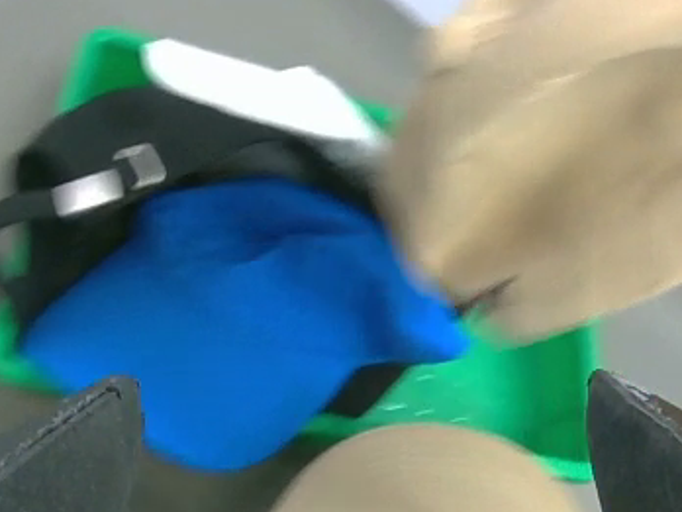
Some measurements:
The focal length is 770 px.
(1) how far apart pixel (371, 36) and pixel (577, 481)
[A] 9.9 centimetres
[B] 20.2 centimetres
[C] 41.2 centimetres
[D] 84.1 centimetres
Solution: C
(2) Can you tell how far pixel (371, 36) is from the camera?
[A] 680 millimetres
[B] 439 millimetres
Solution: A
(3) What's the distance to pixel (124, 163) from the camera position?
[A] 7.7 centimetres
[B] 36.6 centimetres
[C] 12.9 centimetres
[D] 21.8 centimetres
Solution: B
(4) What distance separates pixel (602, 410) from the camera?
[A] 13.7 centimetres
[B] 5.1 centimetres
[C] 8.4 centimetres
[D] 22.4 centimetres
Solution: A
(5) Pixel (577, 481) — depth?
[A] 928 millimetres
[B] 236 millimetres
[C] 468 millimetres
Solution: C
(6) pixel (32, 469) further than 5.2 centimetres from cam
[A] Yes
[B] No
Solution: A
